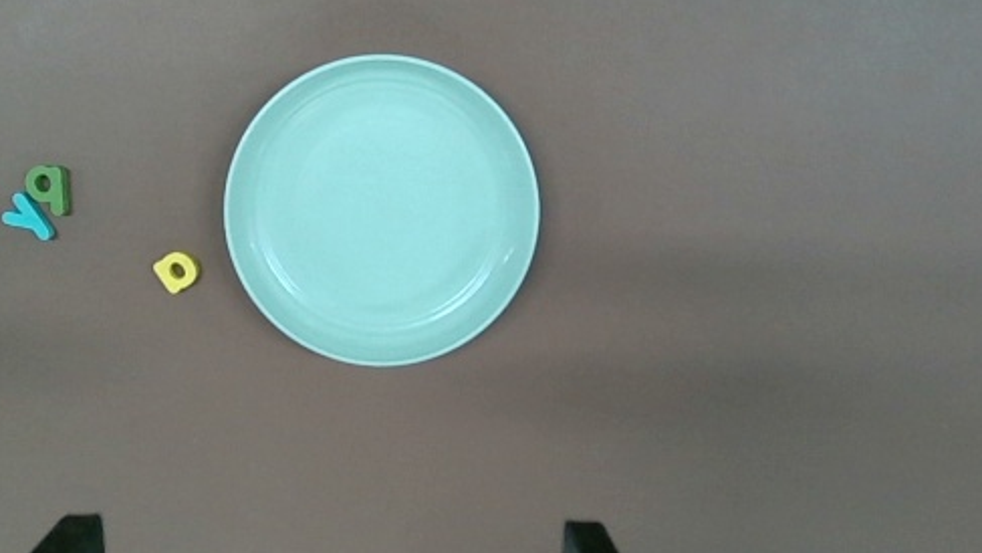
In a per-half count of items, which half's total, left or right, does the dark green letter add to? Left
Suppose the dark green letter gets nudged to the right in the picture; would it end up more centred? Yes
